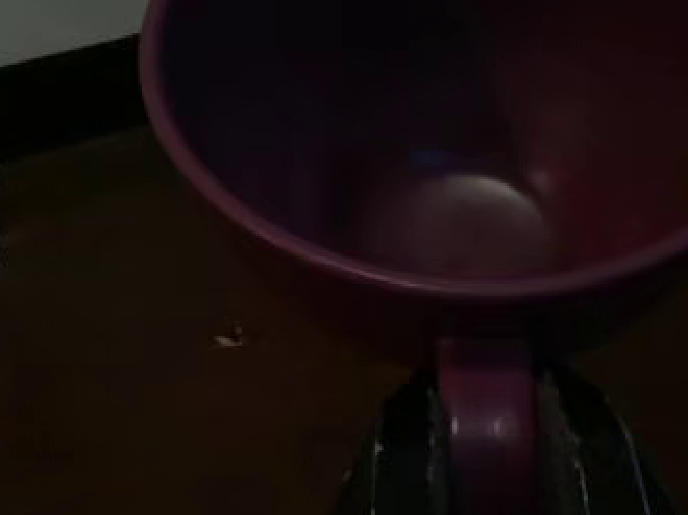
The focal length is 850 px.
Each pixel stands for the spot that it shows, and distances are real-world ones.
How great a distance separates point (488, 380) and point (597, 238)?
3.00 inches

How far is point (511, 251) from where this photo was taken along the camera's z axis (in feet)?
0.55

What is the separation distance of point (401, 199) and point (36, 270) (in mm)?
277

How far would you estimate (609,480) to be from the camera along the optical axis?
79 millimetres

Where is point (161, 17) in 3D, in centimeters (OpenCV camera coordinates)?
(-2.3, -3.1, 11.3)

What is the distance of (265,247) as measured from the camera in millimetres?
94

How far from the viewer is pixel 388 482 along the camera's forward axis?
82 mm

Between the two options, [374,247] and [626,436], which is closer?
[626,436]

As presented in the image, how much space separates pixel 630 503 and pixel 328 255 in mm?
39

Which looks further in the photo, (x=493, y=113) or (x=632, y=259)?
(x=493, y=113)

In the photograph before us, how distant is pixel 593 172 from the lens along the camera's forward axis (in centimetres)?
16.3

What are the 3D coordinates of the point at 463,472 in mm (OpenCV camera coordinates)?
(13, 23, 89)

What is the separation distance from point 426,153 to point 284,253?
91 millimetres

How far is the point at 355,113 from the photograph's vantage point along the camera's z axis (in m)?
0.17

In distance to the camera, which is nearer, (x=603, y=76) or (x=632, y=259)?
(x=632, y=259)

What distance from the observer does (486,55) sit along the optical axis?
168 millimetres

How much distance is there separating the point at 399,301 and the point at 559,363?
0.02m

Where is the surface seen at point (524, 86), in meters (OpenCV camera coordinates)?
(0.036, -0.034, 0.170)

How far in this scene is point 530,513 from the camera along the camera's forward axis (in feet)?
0.29

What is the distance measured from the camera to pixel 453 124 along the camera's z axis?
17.6 centimetres
